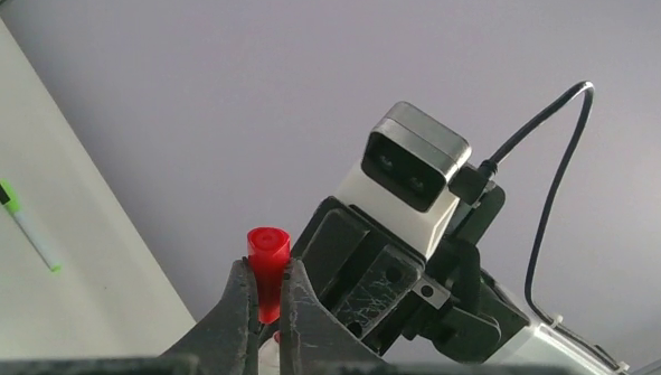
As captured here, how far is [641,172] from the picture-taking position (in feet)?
2.423

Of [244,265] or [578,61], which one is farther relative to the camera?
[578,61]

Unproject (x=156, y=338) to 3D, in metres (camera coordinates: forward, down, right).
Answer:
(0.566, 0.187, -0.217)

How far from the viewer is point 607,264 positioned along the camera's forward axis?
74.7 centimetres

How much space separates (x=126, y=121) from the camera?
28.57 inches

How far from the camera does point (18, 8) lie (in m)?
0.708

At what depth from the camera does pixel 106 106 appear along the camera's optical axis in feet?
2.371

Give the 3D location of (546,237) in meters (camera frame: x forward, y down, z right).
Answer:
(0.745, 0.076, 0.316)

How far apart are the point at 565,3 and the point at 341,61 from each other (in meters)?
0.319

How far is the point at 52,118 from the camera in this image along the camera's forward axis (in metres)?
0.636

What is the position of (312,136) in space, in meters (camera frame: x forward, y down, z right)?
(0.735, -0.077, -0.030)

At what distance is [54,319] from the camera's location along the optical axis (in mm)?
423

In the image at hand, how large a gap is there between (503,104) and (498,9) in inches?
5.26

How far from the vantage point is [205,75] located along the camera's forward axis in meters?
0.725

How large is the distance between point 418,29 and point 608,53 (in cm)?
26.5

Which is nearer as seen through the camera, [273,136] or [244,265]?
[244,265]

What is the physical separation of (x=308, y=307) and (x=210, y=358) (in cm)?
3.2

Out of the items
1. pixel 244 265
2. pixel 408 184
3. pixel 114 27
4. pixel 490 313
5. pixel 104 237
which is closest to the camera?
pixel 244 265

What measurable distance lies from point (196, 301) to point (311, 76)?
1.300 ft

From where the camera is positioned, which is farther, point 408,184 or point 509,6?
point 509,6

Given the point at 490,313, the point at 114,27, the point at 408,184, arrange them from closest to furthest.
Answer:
the point at 408,184 < the point at 490,313 < the point at 114,27

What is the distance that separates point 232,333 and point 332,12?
0.695 metres

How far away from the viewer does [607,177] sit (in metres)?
0.738
